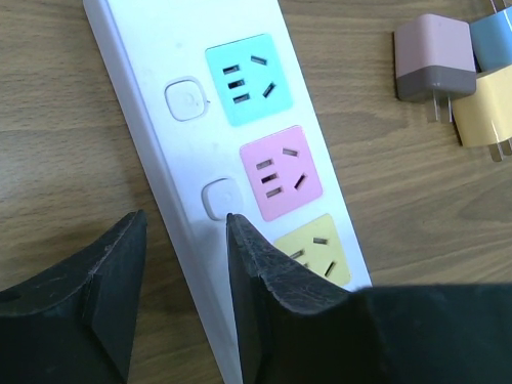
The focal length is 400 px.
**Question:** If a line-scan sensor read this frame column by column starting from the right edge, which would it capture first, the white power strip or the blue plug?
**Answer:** the blue plug

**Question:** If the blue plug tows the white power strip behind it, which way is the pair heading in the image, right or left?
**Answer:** right

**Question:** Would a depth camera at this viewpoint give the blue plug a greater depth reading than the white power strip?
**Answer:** yes

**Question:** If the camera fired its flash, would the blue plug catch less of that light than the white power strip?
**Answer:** yes

